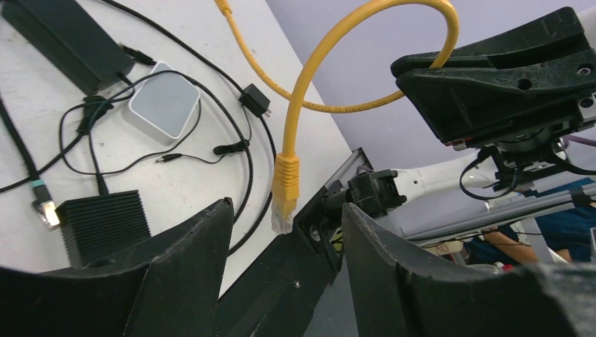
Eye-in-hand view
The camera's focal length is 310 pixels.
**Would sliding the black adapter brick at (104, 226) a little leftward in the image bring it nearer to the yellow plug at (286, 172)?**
no

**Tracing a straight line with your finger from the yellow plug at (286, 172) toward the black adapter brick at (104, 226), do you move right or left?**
left

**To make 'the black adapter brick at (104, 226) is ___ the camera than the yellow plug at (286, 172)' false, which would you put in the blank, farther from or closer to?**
closer to

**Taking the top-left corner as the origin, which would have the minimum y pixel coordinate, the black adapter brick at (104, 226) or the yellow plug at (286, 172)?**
the yellow plug

